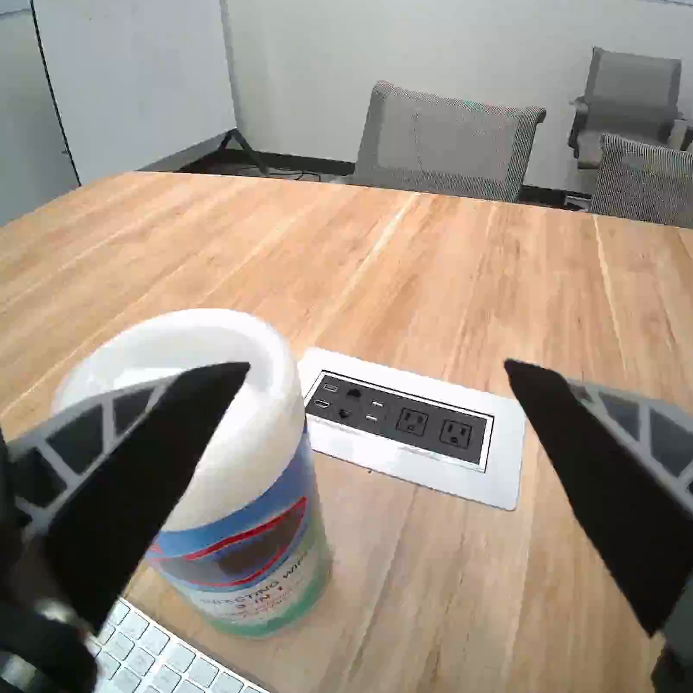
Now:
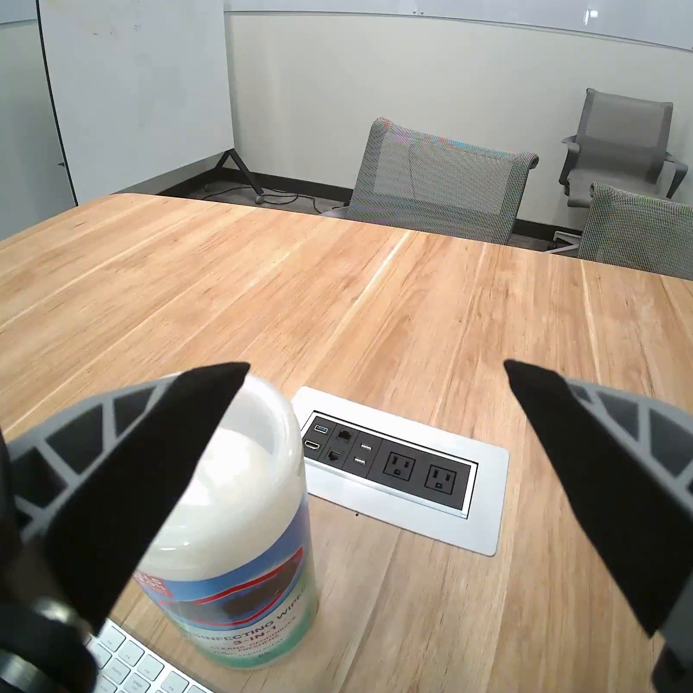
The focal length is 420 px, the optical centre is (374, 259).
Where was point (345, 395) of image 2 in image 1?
[355, 353]
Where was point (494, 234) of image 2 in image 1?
[502, 193]
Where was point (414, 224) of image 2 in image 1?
[420, 187]
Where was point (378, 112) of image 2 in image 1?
[378, 77]
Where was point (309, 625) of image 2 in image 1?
[321, 589]
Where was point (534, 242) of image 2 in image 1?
[545, 203]
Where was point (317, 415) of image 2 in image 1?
[326, 374]
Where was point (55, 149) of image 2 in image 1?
[57, 137]
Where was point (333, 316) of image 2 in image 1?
[339, 278]
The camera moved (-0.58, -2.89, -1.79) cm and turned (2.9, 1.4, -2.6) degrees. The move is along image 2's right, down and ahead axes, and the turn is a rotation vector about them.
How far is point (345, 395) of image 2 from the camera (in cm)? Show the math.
Match in image 1: (355, 353)
Lens distortion: small
Corrected for the turn = (355, 353) rotated by (-2.9, -1.4, 2.6) degrees = (340, 375)
Shift in y = 375 - 395 = -20 px
Pixels from centre = 375 - 259 = 116 px
Depth = (focal length × move down - pixels from centre × move ahead) / shift = (420 × (-2.89) - 116 × (-1.79)) / (-20) = (-1213.8 - (-207.64)) / (-20) = -1006.16 / (-20) = 50.3 cm
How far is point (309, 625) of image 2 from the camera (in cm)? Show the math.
Match in image 1: (321, 589)
Lens distortion: too large to triangulate
Depth by eye ≈ 26.8 cm
